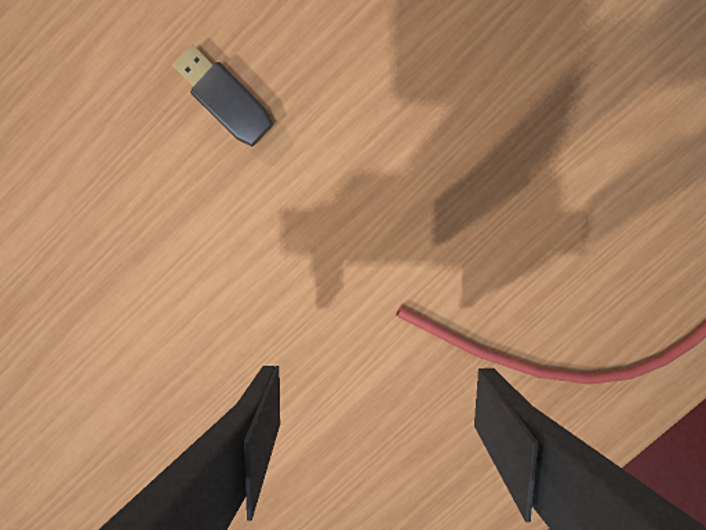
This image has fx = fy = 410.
If I'm looking through this camera, how far away is the USB stick @ <224, 97>? (Unit: centimetres)
It's about 16.7 centimetres away.
Looking at this photo, what's the depth of the point at <516, 366>? (Unit: centimetres)
Depth: 19.4 centimetres.
Give the depth of the point at <17, 425> relative to the camera. (Unit: centimetres)
It's about 19.3 centimetres away.
Is it the point at <149, 144> or the point at <349, 449> that's closer to the camera?
It's the point at <149, 144>.
